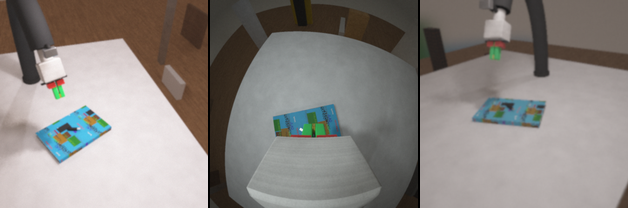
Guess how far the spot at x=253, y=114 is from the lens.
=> 381 millimetres
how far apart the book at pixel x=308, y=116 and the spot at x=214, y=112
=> 2624 millimetres
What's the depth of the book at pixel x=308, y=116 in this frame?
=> 348 millimetres
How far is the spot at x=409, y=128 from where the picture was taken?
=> 315 millimetres
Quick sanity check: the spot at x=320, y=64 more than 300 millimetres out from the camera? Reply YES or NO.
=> YES
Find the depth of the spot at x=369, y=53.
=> 435 millimetres
